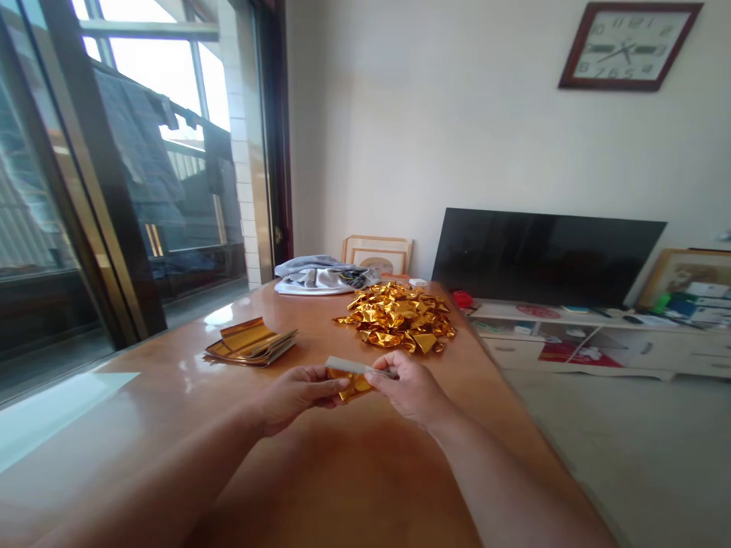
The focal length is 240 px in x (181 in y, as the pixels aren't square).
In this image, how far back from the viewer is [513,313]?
1450 millimetres

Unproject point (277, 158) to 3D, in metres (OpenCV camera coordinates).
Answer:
(-0.464, -0.821, 1.376)

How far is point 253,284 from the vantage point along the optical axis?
1788mm

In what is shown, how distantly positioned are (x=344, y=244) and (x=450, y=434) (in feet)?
5.37

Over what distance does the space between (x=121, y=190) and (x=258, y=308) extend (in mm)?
1245

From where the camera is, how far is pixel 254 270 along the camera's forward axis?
1.74 metres

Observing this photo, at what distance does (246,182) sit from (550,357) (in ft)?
7.91

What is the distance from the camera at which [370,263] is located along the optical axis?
1.78 metres

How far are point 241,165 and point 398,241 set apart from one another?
42.91 inches

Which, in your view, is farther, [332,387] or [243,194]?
[243,194]

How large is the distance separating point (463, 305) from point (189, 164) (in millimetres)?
4730

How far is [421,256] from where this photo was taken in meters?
1.68

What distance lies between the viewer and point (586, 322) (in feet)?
4.52

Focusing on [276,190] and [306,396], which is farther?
[276,190]

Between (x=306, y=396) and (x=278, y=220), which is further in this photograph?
(x=278, y=220)

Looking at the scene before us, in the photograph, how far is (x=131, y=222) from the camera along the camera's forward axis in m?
0.73

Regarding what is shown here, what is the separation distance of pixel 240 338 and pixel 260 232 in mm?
1210

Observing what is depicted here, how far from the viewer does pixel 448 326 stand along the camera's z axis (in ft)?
2.21

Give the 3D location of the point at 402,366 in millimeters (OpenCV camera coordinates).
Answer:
(53, 174, 332)

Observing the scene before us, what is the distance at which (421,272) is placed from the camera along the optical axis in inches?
64.91

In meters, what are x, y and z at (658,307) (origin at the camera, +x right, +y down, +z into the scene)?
(2.096, 0.314, 1.589)
